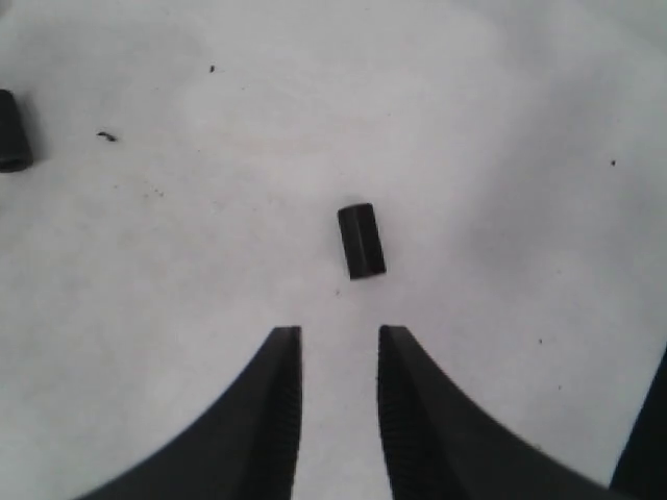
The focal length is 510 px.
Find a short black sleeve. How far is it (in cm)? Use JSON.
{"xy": [362, 240], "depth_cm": 23.7}
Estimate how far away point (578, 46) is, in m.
0.271
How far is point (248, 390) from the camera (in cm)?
8.7
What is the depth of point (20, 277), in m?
0.225
